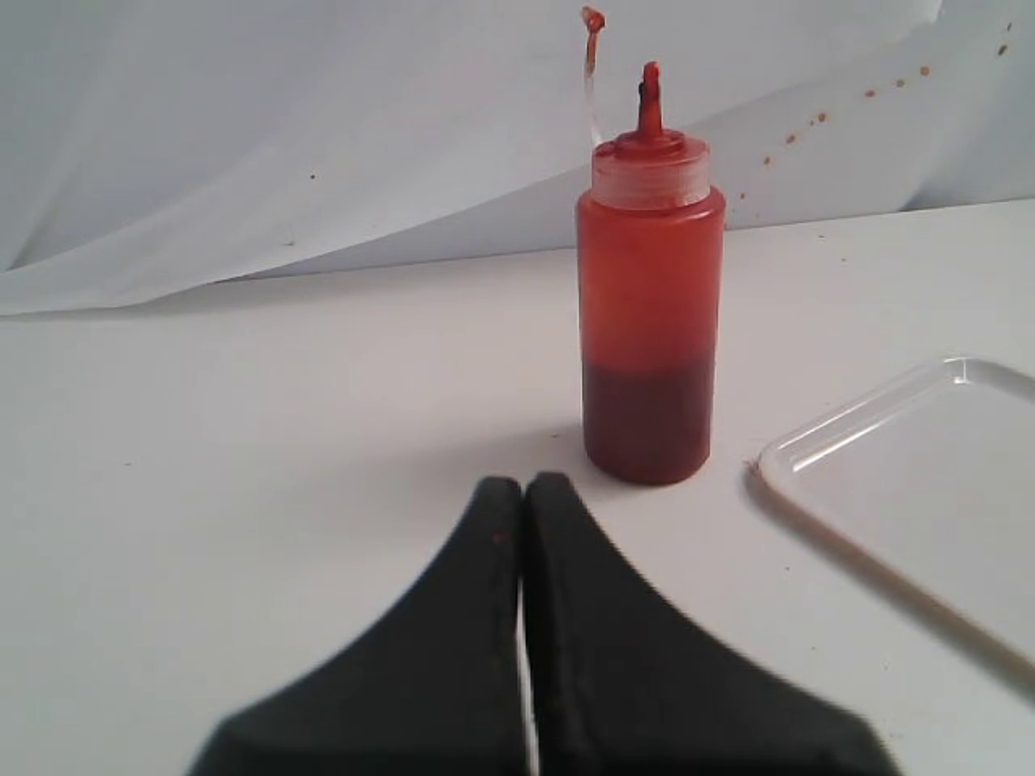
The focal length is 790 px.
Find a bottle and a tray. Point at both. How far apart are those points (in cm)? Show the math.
Bottle: at (650, 307), depth ≈ 36.1 cm
Tray: at (809, 456), depth ≈ 41.5 cm
Gap in the image plane ≈ 11.8 cm
Depth gap = 41.5 − 36.1 = 5.4 cm
Straight-line distance = √(gap in the image plane² + depth gap²) = √(11.8² + 5.4²) = 13.0 cm
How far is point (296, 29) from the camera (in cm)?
54.7
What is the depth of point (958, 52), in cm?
63.2
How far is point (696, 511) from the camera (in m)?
0.387
